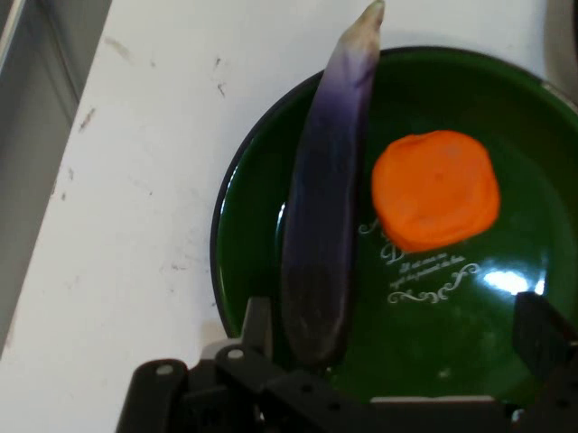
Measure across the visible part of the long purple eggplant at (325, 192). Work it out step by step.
True span ~ 17.5 cm
Endpoints: (306, 364), (343, 33)
Span in pixels = sqrt((343 - 306)**2 + (364 - 33)**2) = 333 px
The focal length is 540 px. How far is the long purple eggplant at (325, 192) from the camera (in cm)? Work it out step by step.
Distance from the camera = focal length * true span / span in pixels = 540 * 17.5 / 333 = 28.4 cm
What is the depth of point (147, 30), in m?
0.376
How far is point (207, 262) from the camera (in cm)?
34.4
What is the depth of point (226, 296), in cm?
31.2
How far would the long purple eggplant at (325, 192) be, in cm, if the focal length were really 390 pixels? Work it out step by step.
Distance from the camera = focal length * true span / span in pixels = 390 * 17.5 / 333 = 20.5 cm
